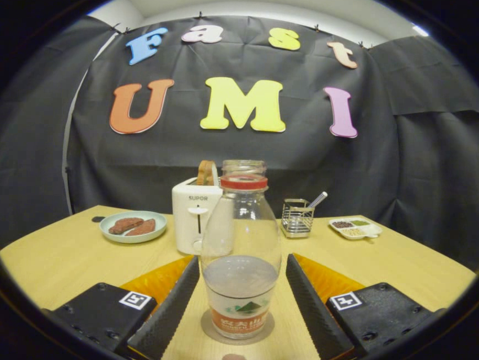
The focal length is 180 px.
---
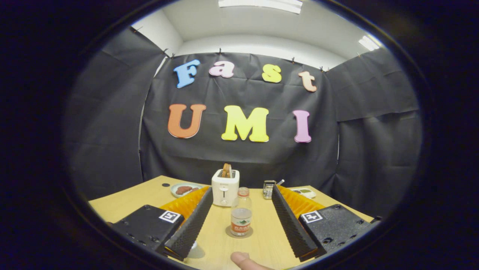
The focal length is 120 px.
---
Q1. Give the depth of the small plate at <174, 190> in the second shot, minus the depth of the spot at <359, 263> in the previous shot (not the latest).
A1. 25.2cm

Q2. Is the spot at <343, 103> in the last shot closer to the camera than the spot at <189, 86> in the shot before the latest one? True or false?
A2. false

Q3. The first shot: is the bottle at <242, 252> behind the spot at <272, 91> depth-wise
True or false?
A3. false

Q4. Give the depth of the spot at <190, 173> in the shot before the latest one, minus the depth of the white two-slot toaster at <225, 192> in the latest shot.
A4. 18.6cm

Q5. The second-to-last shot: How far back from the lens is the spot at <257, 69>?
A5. 68.5cm

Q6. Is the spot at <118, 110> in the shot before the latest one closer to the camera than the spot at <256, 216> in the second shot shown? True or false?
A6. false

